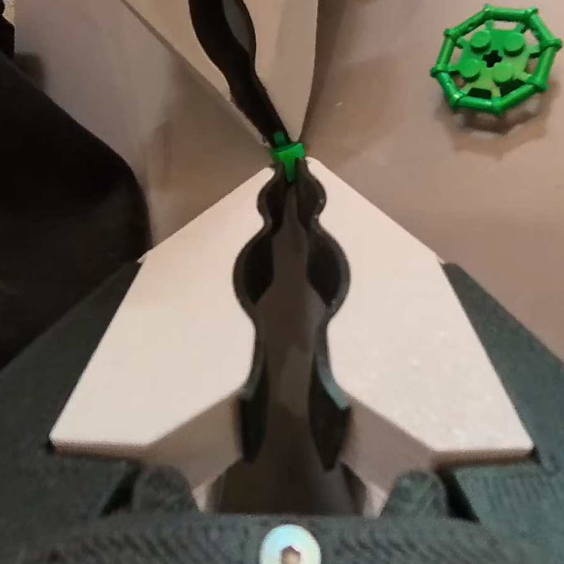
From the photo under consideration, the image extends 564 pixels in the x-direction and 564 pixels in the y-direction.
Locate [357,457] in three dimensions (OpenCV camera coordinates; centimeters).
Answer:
(1.1, 2.4, 7.7)

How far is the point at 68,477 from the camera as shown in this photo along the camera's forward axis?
0.214 feet

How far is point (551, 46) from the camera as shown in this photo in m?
0.110

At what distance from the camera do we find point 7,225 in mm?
153

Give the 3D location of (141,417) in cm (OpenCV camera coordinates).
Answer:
(-1.9, 1.7, 7.1)

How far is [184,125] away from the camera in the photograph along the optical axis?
0.177m

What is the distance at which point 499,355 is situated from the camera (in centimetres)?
7.8

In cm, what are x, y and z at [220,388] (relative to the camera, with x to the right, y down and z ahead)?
(-0.9, 1.4, 7.4)

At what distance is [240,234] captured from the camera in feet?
0.330

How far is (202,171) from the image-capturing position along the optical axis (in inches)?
6.75

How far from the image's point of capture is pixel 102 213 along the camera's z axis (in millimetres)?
171

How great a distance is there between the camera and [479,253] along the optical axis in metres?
0.126
